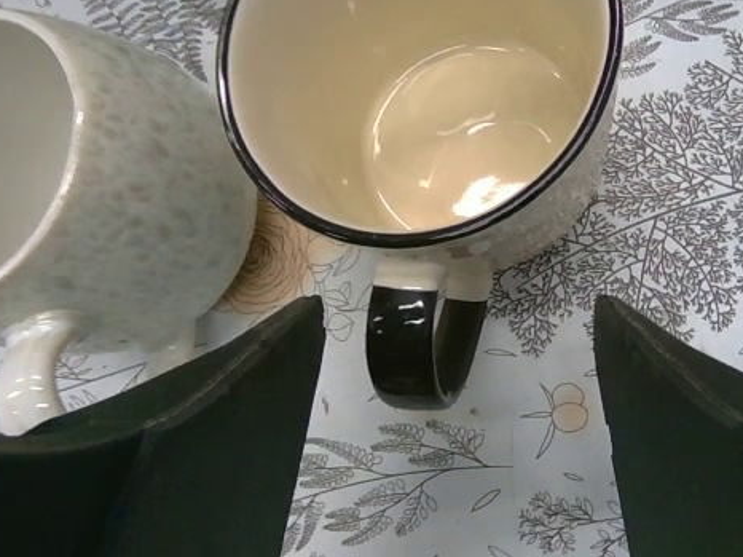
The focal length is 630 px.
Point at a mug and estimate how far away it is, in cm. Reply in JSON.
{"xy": [421, 42], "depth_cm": 20.4}
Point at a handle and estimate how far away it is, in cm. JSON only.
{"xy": [418, 356], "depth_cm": 13.1}
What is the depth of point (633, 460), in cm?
11.7
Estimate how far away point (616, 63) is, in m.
0.121
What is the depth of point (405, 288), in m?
0.132
